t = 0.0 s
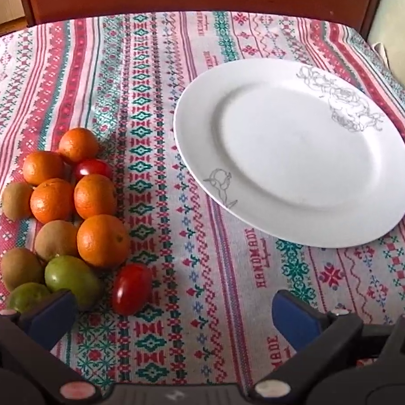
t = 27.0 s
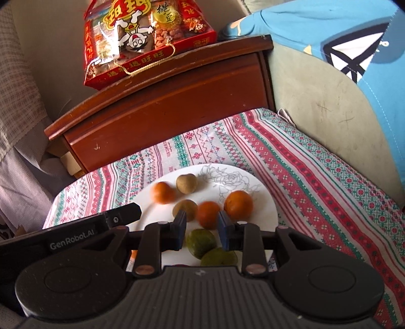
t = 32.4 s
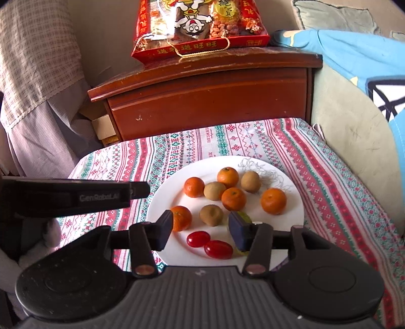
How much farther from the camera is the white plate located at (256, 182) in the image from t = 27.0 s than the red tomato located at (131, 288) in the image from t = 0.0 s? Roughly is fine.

5 cm

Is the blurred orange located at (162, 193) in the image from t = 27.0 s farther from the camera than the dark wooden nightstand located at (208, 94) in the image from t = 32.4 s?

No

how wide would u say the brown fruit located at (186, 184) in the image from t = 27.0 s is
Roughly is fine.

3 cm

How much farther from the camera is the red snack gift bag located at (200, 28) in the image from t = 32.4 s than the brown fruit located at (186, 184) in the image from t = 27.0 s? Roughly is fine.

16 cm

